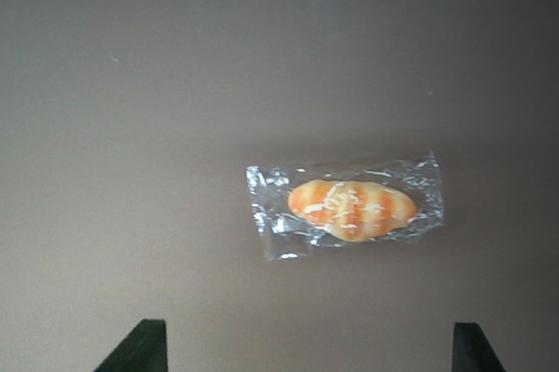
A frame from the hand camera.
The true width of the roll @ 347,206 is 6.1 cm.
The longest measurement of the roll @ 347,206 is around 13.0 cm.
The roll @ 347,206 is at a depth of 48.6 cm.
